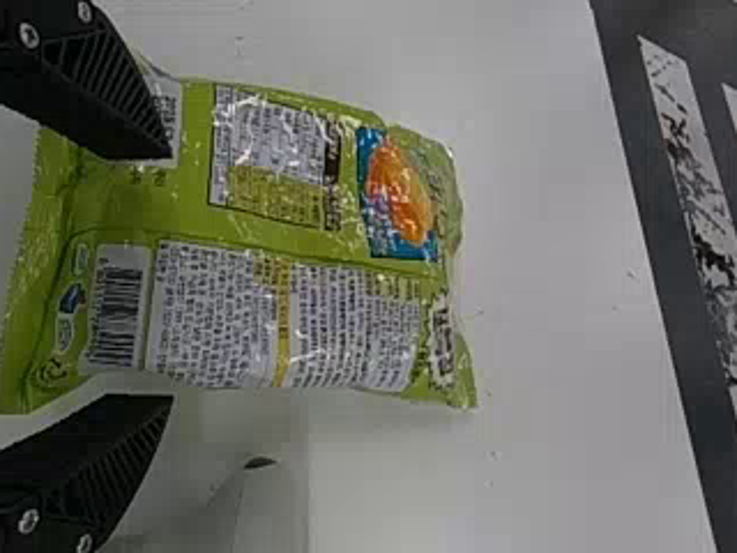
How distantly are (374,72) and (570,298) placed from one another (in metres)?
0.225

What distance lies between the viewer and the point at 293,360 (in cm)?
21.2

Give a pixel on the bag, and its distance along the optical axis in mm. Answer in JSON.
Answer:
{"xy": [309, 236], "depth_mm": 227}

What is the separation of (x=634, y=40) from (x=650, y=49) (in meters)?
0.123

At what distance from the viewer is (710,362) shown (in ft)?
6.240

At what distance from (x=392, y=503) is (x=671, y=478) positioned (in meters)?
0.252

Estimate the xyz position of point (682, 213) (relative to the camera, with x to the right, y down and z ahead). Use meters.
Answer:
(1.308, -0.265, 2.139)

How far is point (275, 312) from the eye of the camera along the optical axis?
211mm

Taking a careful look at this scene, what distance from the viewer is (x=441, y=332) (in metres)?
0.272

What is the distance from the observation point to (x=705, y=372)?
6.141 feet

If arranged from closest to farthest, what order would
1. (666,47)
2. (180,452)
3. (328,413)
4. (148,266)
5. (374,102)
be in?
1. (148,266)
2. (180,452)
3. (328,413)
4. (374,102)
5. (666,47)

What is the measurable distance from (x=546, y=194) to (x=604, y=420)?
18.0 cm

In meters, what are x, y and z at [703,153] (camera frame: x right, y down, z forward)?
(1.569, -0.580, 2.408)

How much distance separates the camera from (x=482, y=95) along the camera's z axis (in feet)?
1.357

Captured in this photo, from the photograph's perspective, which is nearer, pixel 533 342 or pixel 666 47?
pixel 533 342

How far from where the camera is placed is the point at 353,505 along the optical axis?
0.258 meters

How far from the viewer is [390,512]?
267 millimetres
